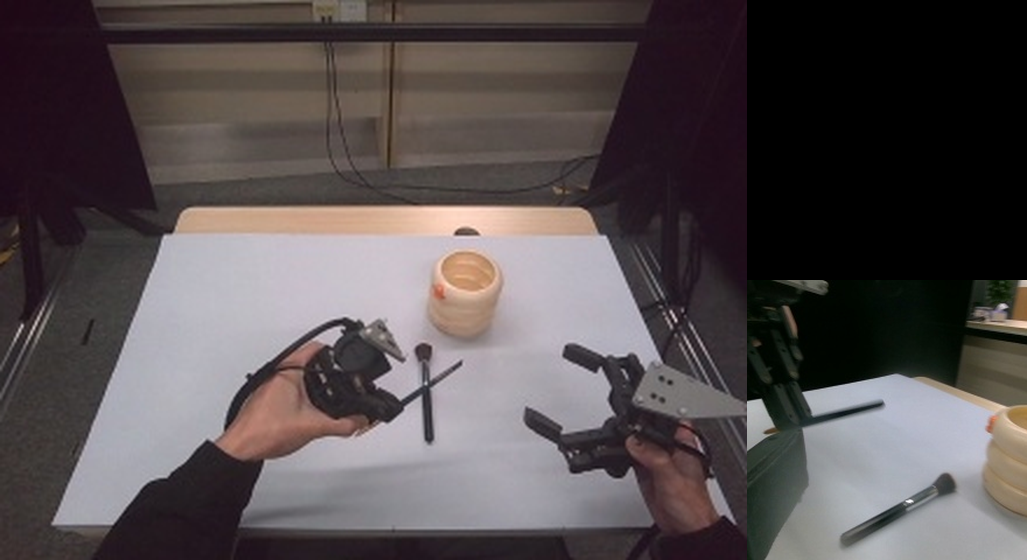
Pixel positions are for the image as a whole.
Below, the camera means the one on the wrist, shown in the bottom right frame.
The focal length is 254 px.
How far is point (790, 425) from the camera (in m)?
0.214
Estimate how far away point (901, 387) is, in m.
0.655
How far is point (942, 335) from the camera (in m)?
1.355
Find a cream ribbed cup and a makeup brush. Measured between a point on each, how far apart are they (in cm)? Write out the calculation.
Cream ribbed cup: at (1025, 457), depth ≈ 25.0 cm
Makeup brush: at (896, 509), depth ≈ 27.1 cm
Gap across the image ≈ 14.0 cm
Depth gap = 27.1 - 25.0 = 2.1 cm
Straight-line distance = sqrt(gap across the image^2 + depth gap^2) = sqrt(14.0^2 + 2.1^2) = 14.2 cm
